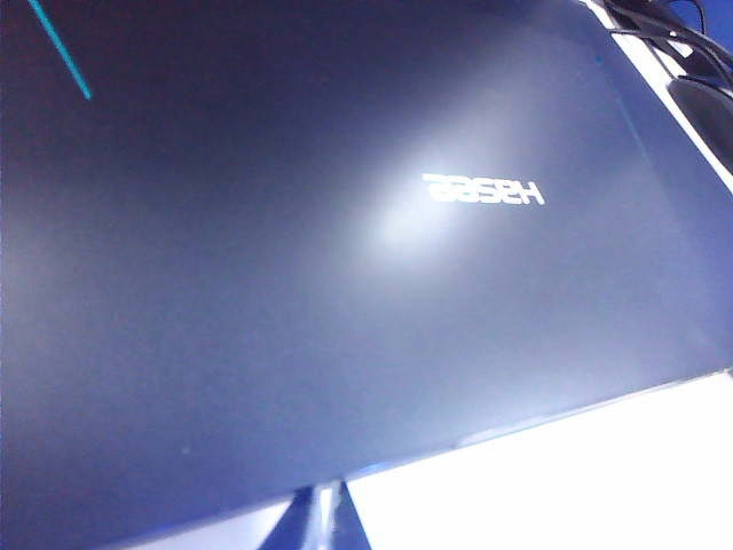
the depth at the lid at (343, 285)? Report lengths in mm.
That's 121 millimetres.

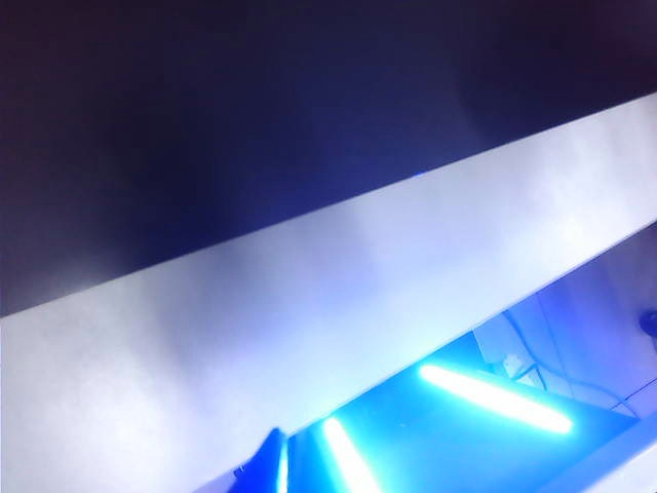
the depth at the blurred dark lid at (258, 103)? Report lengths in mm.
That's 137 millimetres.

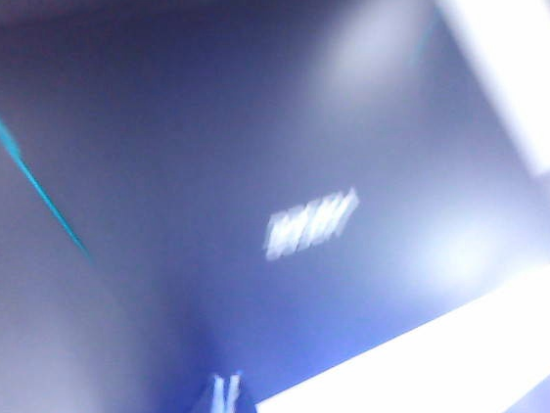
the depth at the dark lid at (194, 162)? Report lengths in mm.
That's 235 millimetres.

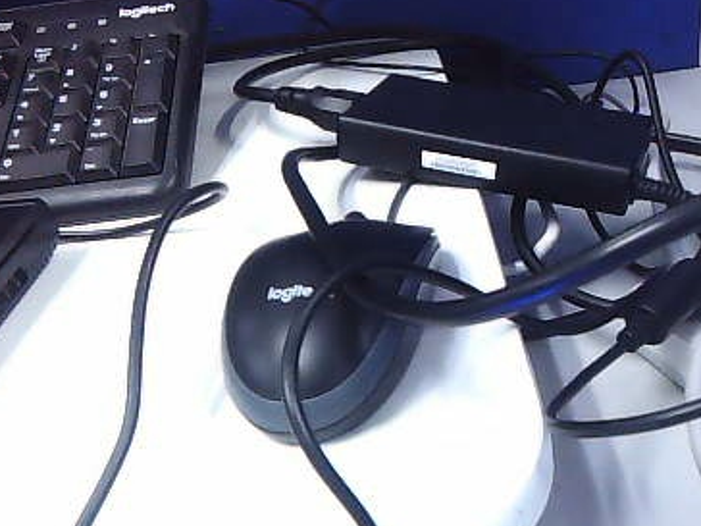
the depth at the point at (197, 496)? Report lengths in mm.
That's 238 millimetres.

